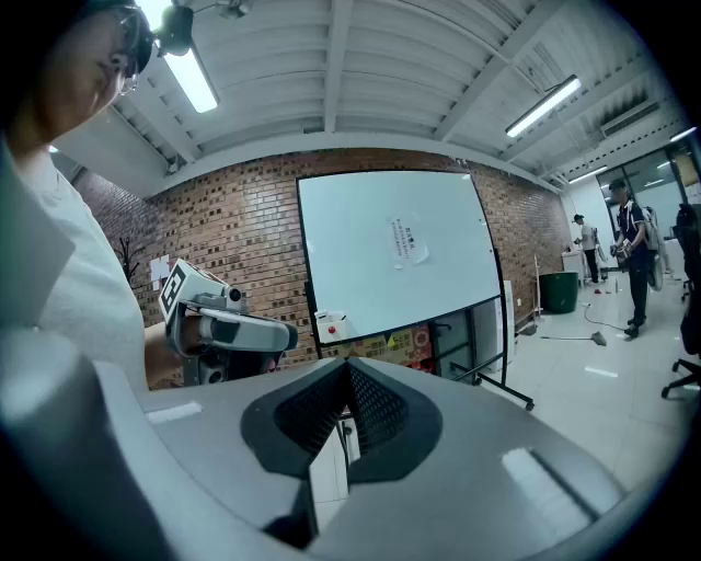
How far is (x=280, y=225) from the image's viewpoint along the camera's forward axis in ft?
4.057

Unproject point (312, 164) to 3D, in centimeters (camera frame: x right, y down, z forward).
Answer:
(-34.7, -106.3, 134.1)

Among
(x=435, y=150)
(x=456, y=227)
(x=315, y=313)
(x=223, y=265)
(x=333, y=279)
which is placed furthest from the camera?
(x=435, y=150)

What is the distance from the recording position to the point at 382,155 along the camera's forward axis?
1.500 metres

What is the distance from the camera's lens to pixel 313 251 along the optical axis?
0.751 metres

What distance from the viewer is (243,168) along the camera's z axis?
1.228m

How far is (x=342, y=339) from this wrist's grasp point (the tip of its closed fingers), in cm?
57.0

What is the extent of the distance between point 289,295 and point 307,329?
29.0cm

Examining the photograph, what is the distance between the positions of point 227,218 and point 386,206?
128.5 centimetres

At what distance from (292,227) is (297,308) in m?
0.641

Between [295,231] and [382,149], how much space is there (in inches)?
52.72

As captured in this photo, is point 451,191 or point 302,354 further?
point 302,354

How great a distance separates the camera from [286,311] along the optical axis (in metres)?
1.187

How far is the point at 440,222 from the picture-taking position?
2.795 feet

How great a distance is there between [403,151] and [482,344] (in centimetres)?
222.3

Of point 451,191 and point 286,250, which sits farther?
point 286,250

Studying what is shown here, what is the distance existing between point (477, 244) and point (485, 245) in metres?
0.086

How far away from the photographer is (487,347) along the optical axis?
1.240 meters

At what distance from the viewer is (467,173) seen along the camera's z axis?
0.925 m

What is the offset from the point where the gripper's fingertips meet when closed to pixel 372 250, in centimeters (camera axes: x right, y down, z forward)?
(11.9, -19.2, 68.8)

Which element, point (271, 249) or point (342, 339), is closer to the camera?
point (342, 339)

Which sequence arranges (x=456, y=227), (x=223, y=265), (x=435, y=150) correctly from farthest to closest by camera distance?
1. (x=435, y=150)
2. (x=223, y=265)
3. (x=456, y=227)

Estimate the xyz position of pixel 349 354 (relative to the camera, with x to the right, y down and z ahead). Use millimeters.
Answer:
(0, 432, 892)

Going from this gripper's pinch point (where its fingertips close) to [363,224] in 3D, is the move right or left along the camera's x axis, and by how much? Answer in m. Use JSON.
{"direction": "right", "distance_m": 0.073}

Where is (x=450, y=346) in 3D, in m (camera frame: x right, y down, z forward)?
(0.825, 0.558, 1.173)

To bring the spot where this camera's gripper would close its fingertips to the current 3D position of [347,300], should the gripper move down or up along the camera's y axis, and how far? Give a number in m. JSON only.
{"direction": "down", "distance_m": 0.048}

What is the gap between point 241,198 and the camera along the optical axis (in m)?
1.199
